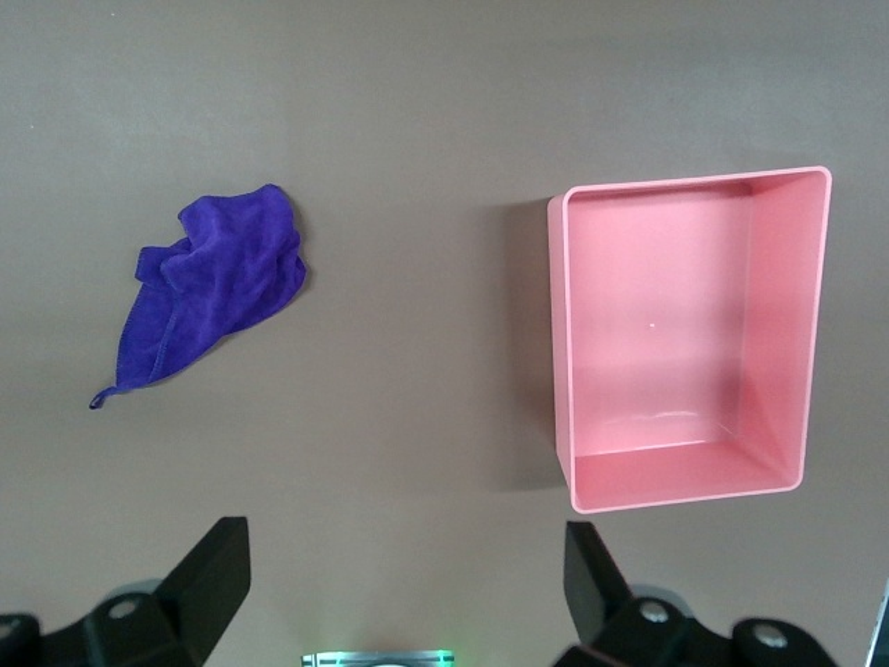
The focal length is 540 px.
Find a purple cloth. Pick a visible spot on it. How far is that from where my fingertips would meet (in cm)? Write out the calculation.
Where the fingertips would meet: pixel (412, 531), depth ≈ 16.4 cm
Purple cloth: pixel (211, 285), depth ≈ 53.1 cm
Forward = object depth − fingertip depth = 53.1 − 16.4 = 36.7 cm
Right of the fingertips ≈ -22.3 cm
Down from the fingertips ≈ -10.9 cm
Total distance = √(forward² + right² + down²) = √(36.7² + (-22.3)² + (-10.9)²) = 44.3 cm
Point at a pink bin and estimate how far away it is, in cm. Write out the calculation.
Position in the image: (686, 278)
Edge pixels: (688, 180), (700, 499)
Span in the image = √((700 − 688)² + (499 − 180)²) = 319 px
Real span ≈ 33.4 cm
Distance from the camera = focal length × real span ÷ span in the image = 540 × 33.4 ÷ 319 = 56.5 cm
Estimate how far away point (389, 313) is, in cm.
58.3
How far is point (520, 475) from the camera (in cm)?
64.0
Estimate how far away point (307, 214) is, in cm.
55.3
